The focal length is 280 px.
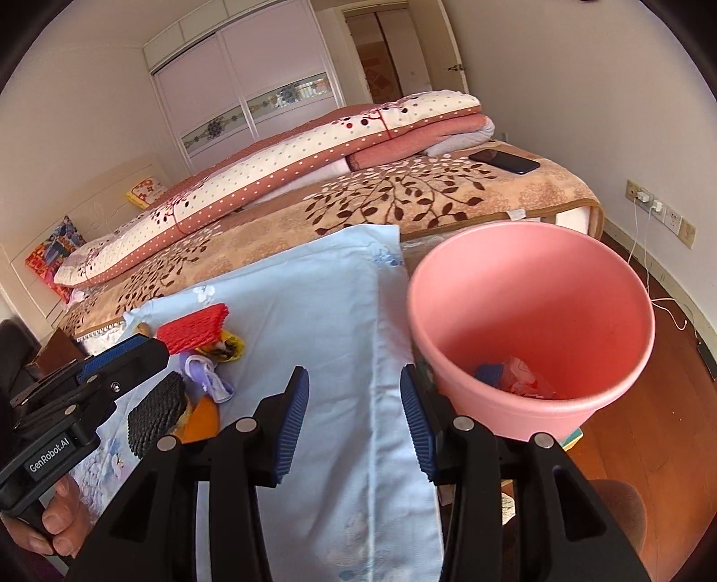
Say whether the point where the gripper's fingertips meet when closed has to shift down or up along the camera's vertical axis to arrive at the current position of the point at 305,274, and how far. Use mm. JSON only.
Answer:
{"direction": "up", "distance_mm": 75}

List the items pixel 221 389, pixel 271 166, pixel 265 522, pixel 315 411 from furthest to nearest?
1. pixel 271 166
2. pixel 221 389
3. pixel 315 411
4. pixel 265 522

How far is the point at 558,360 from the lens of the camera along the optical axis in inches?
11.23

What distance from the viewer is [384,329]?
0.240 meters

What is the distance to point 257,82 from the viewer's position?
1812 mm

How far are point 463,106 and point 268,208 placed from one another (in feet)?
1.680

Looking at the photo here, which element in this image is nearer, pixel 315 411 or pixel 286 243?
pixel 315 411

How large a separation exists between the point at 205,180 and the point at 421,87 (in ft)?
10.602

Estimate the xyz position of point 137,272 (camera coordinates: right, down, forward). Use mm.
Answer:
(-662, -96, 641)

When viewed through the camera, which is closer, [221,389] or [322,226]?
[221,389]

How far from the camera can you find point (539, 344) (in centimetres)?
31.4

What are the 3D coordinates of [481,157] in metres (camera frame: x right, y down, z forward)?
(0.261, -0.304, 0.473)

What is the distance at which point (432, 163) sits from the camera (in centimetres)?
52.7

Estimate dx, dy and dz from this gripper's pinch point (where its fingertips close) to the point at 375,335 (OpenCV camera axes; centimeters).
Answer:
(1.5, -1.0, 10.3)

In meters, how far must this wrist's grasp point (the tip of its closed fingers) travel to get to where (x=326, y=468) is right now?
0.085

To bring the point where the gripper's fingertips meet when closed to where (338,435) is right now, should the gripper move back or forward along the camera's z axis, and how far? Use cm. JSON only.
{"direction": "forward", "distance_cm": 5.2}

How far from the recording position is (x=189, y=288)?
0.412 meters

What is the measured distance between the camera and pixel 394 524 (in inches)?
4.61

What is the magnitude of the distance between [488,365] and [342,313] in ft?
0.769

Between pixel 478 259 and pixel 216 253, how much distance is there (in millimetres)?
489

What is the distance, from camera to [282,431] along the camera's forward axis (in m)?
0.079

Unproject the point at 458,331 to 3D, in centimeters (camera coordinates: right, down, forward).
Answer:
(12.1, 3.2, 31.2)

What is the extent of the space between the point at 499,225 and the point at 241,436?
0.968ft

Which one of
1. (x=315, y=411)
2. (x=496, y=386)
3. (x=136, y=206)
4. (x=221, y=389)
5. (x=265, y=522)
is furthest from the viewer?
(x=136, y=206)

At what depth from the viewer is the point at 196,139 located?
83.48 inches

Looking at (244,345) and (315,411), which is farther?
(244,345)

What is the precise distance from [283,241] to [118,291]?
62.4 centimetres
